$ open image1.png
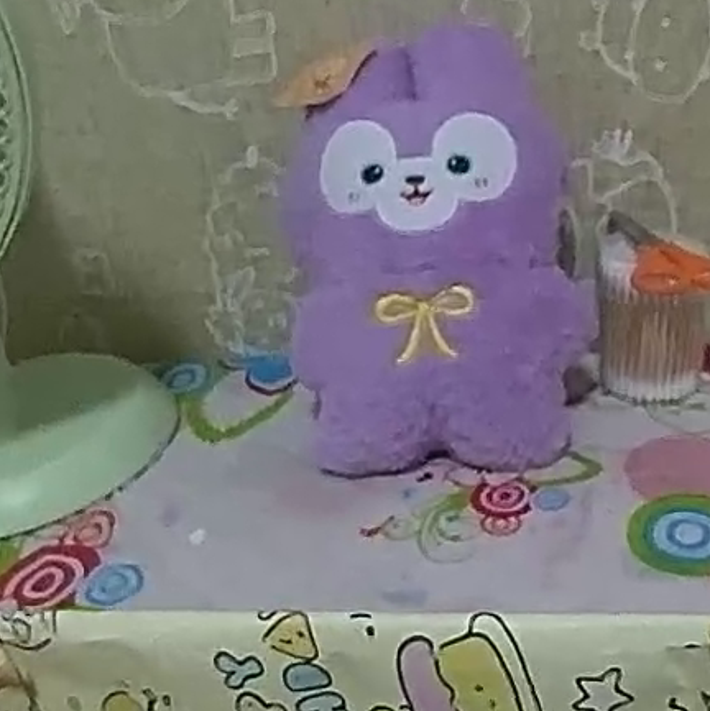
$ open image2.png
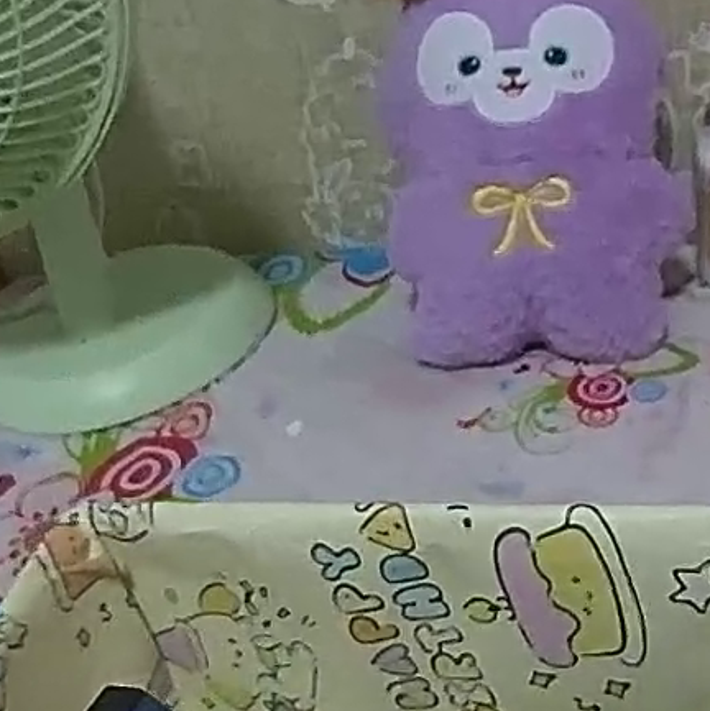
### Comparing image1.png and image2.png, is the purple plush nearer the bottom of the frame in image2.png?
No.

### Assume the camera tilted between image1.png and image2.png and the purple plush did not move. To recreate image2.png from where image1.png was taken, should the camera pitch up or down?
Down.

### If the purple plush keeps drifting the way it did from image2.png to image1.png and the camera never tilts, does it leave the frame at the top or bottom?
Bottom.

